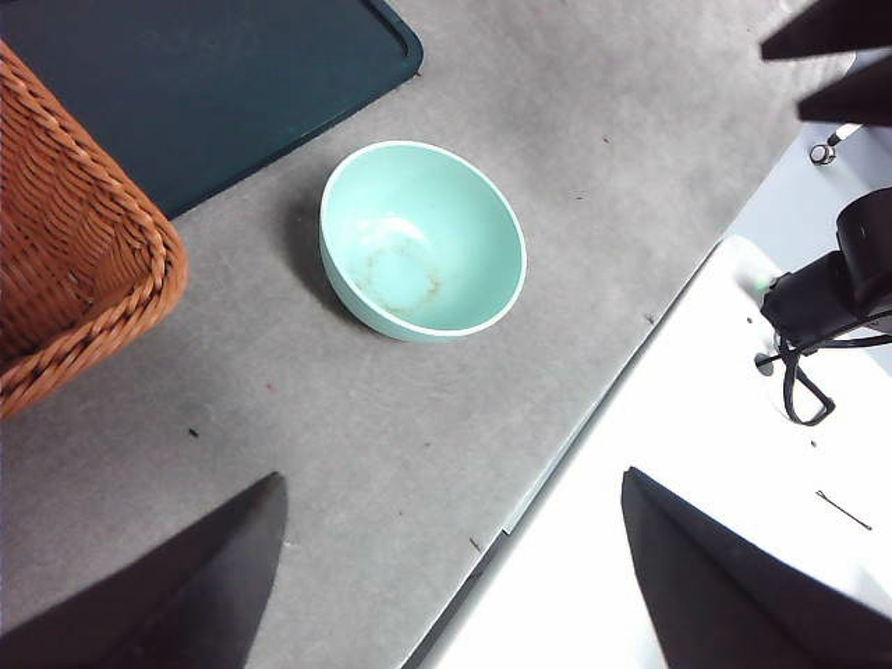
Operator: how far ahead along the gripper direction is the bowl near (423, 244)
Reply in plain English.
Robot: 11.7 inches more.
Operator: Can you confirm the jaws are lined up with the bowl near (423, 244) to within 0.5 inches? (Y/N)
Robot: N
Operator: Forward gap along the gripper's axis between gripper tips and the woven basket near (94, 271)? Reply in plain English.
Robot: About 7.3 inches, forward only.
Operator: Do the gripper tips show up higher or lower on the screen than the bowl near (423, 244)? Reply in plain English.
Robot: In the image, the gripper tips appear lower than the bowl near (423, 244).
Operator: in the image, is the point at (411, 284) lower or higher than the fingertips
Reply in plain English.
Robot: The point at (411, 284) is higher in the image.
